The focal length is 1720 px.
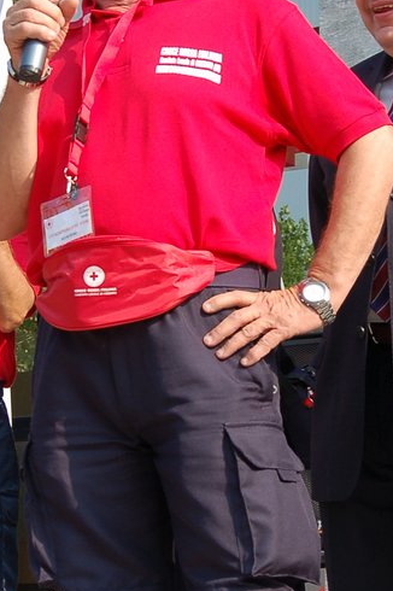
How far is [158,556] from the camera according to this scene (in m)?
3.03

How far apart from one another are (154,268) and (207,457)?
13.1 inches

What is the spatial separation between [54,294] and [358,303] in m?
0.91

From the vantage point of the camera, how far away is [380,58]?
400cm

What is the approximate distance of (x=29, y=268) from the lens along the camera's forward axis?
320 cm

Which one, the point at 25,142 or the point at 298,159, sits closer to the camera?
the point at 25,142

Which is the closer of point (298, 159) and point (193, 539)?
point (193, 539)

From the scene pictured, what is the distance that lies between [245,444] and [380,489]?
94cm

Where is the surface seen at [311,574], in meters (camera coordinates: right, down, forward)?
(0.20, 0.47, 2.92)

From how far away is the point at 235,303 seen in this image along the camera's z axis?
2.92 m

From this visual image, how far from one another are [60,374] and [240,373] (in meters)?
0.34

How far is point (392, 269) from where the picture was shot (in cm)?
366

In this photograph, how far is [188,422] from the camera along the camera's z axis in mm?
2889

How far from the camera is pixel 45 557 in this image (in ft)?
9.92

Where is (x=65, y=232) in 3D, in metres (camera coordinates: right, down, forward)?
(-0.23, -0.11, 3.01)

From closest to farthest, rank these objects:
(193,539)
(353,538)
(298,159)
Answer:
(193,539) < (353,538) < (298,159)

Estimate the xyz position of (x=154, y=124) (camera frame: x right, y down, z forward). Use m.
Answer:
(-0.07, -0.29, 2.99)

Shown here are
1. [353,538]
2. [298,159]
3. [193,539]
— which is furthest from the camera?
[298,159]

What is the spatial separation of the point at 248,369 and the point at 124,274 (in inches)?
10.6

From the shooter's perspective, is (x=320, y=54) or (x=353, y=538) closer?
(x=320, y=54)

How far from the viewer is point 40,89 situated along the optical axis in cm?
307

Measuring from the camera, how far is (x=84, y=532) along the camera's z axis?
3.00 m

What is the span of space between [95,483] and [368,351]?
0.96 m
